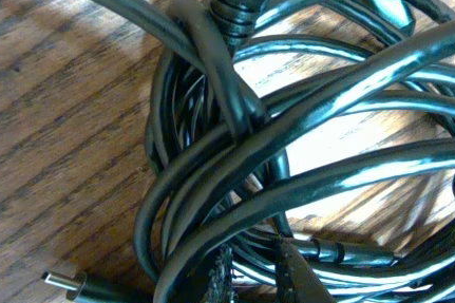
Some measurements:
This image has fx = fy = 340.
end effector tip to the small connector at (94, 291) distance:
4.2 cm
